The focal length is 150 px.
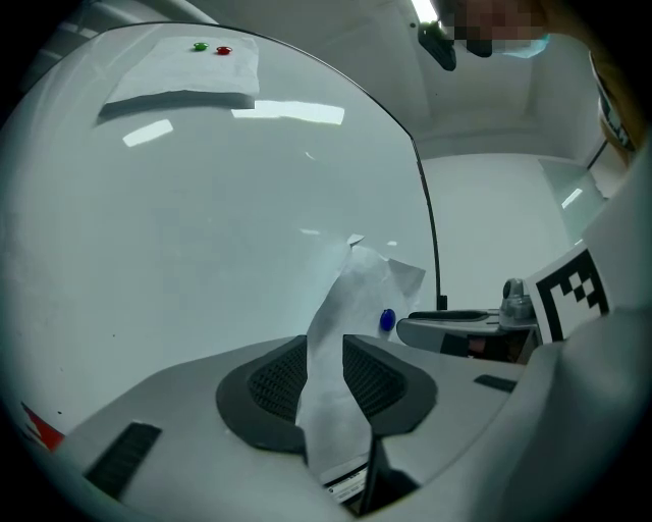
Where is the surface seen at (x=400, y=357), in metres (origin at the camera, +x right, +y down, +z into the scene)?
(0.038, 0.051, 0.068)

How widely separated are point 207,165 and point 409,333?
0.245m

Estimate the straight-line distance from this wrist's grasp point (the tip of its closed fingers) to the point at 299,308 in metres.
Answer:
0.039

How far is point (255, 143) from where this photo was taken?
12.7cm

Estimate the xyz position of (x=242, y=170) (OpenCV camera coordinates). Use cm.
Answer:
(-7.6, -8.1, 11.8)

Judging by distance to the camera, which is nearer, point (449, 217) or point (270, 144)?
point (270, 144)

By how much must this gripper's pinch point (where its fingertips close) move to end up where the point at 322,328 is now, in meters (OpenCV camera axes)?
(-0.012, 0.010, 0.024)

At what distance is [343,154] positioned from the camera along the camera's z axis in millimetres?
199

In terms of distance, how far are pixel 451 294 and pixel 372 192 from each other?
1.099 m

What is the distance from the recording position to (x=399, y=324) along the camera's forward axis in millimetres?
147

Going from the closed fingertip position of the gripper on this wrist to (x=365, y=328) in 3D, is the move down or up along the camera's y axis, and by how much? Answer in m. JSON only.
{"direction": "down", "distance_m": 0.024}

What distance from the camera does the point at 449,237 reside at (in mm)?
996

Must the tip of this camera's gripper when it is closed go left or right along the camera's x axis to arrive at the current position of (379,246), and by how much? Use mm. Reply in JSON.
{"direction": "right", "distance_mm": 64}

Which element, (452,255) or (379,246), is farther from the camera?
(452,255)

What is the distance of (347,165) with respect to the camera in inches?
7.81

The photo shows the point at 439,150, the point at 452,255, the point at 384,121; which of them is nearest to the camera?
the point at 384,121

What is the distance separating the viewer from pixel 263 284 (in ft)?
0.380

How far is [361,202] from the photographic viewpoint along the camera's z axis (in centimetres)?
19.9

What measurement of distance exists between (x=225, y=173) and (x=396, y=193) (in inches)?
10.90

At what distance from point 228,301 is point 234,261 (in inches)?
1.18

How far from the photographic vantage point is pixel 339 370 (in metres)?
0.135

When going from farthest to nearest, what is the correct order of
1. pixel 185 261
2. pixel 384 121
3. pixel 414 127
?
pixel 414 127 > pixel 384 121 > pixel 185 261

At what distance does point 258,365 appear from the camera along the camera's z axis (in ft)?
0.201

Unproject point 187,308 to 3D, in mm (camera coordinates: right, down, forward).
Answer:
(-97, 34, 82)

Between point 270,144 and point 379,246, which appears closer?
point 270,144

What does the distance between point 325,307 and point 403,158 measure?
42.3cm

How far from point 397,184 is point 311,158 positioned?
0.659ft
